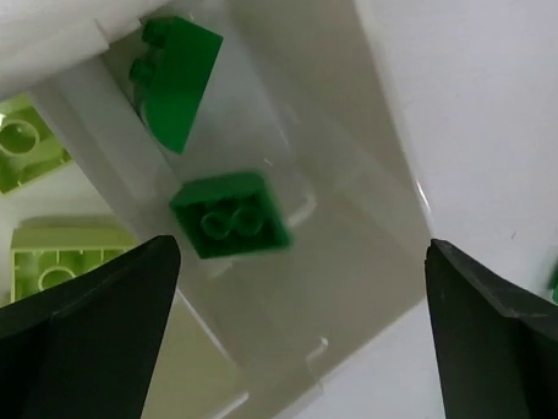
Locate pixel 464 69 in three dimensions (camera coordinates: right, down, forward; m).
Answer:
(0.107, -0.081, 0.267)

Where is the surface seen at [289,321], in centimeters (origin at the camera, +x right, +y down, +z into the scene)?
(0.5, 4.8, 20.7)

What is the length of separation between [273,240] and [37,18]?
12.6 centimetres

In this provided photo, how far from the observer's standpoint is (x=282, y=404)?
0.18m

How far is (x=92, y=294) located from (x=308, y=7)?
0.348 feet

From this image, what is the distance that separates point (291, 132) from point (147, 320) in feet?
0.42

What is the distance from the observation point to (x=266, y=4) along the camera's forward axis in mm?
172

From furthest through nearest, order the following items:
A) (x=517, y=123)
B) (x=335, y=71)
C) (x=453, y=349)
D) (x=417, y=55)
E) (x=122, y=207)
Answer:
(x=517, y=123)
(x=417, y=55)
(x=122, y=207)
(x=335, y=71)
(x=453, y=349)

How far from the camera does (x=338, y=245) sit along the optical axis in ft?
0.76

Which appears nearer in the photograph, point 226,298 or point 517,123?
point 226,298

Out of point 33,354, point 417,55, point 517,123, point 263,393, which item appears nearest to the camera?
point 33,354

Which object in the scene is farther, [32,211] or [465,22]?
[465,22]

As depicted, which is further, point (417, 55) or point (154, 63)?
point (417, 55)

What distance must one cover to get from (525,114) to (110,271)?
0.28 m

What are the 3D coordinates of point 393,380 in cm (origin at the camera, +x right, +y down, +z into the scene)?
(8.2, 12.2, 34.1)

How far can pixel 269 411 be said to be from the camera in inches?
6.94

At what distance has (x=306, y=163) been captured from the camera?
0.778 feet

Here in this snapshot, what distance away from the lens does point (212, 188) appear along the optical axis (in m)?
0.21

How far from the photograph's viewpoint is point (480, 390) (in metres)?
0.09

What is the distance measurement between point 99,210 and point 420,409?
0.944 feet

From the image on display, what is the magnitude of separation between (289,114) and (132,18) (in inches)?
4.48

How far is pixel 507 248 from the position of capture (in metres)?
0.34

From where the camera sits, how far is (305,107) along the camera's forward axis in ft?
0.65
